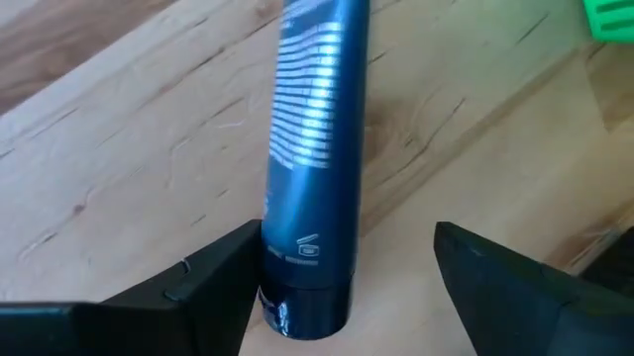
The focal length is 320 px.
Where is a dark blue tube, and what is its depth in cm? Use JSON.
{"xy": [316, 148], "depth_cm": 8.5}
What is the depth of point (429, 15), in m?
0.10
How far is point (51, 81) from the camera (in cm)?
8.2
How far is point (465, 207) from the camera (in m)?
0.13
